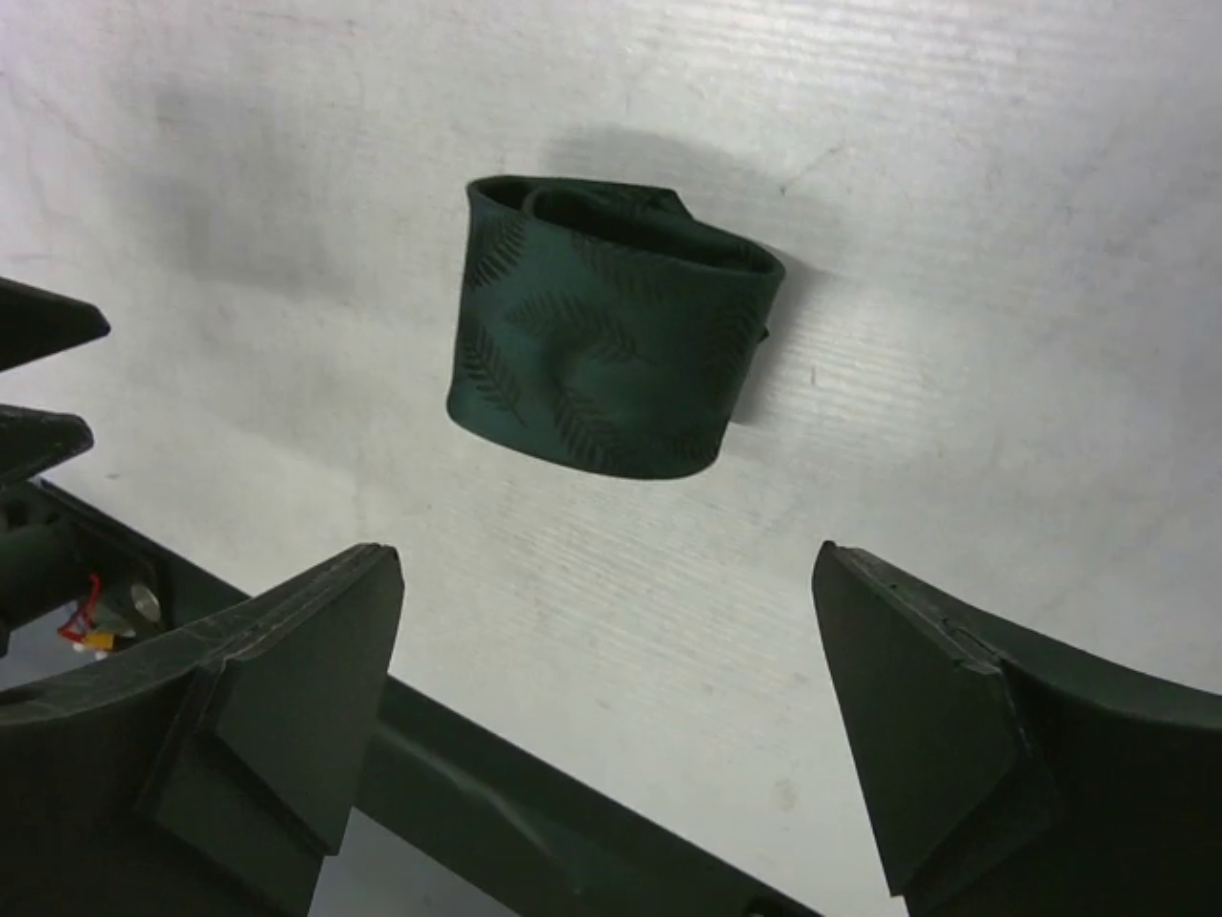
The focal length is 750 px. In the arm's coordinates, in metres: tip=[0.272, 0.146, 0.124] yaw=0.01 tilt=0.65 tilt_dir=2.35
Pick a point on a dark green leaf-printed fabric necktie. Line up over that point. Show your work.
Dark green leaf-printed fabric necktie: pixel (613, 316)
Where the gripper would land: (769, 379)
Error right in the image ≈ -0.030 m
Error up in the image ≈ 0.029 m
Image right, in the arm's axes = (cos(yaw), sin(yaw)) = (cos(0.01), sin(0.01)) = (1.000, 0.010)
Image up, in the arm's axes = (-sin(yaw), cos(yaw)) = (-0.010, 1.000)
Move = error right · image right + error up · image up = -0.030 · (1.000, 0.010) + 0.029 · (-0.010, 1.000) = (-0.030, 0.029) m
Goal = tip + move = (0.272, 0.146) + (-0.030, 0.029) = (0.242, 0.175) m
Length of the move = √((-0.030)² + 0.029²) = 0.042 m
Lined up already (within 0.02 m)? 0.042 ≥ 0.02, so no
